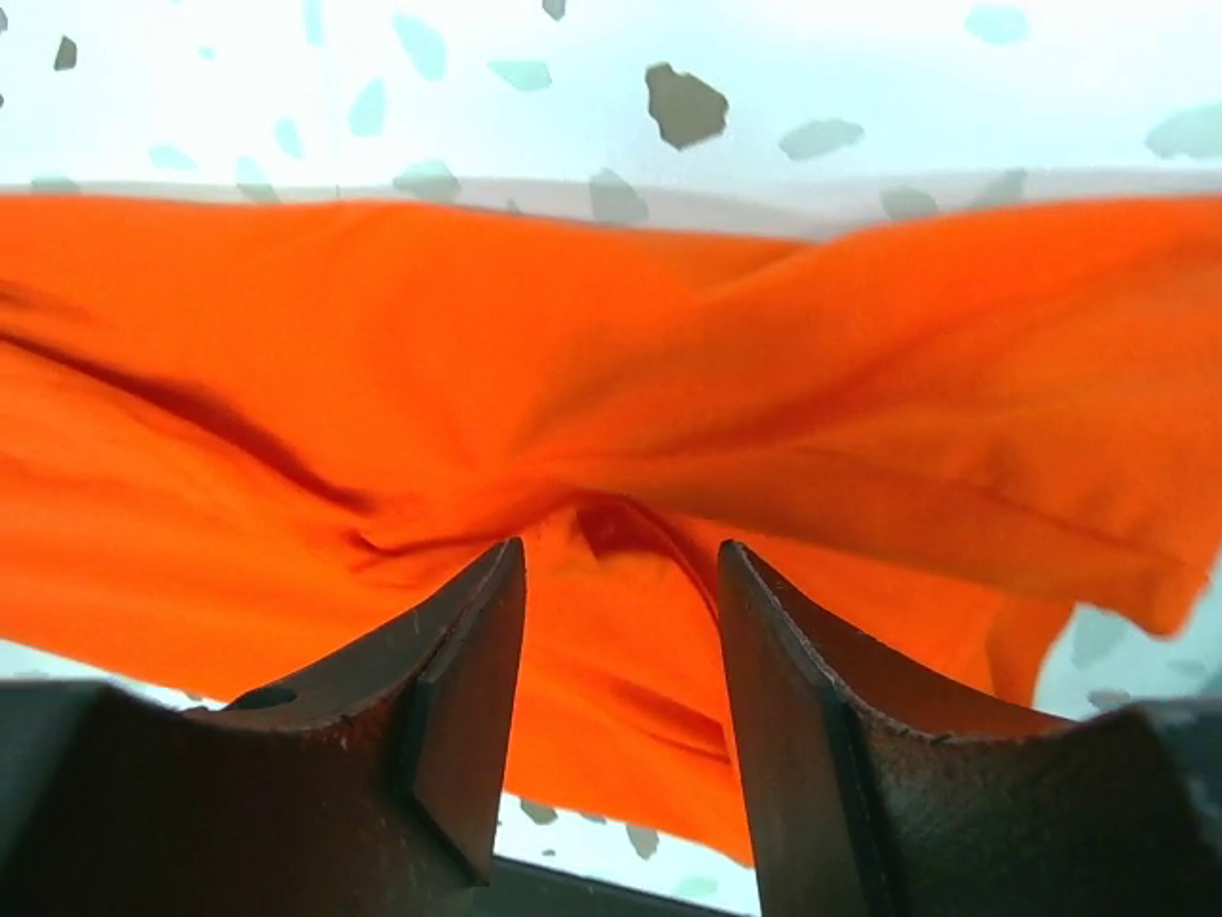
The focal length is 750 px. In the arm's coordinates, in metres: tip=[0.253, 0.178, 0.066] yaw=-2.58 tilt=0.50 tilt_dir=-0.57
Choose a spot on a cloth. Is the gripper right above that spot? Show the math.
Cloth: pixel (277, 415)
Spot straight below the gripper: (658, 476)
Offset right in the image ≈ -0.108 m
Offset up in the image ≈ 0.007 m
Image right, in the arm's axes = (cos(yaw), sin(yaw)) = (cos(-2.58), sin(-2.58)) = (-0.846, -0.533)
Image up, in the arm's axes = (-sin(yaw), cos(yaw)) = (0.533, -0.846)
Move = offset right * image right + offset up * image up = -0.108 * (-0.846, -0.533) + 0.007 * (0.533, -0.846) = (0.095, 0.052) m
Goal = tip + move = (0.253, 0.178) + (0.095, 0.052) = (0.348, 0.230) m
Distance to move = sqrt(0.095^2 + 0.052^2) = 0.108 m
Lined up (within 0.02 m)? 0.108 >= 0.02, so no
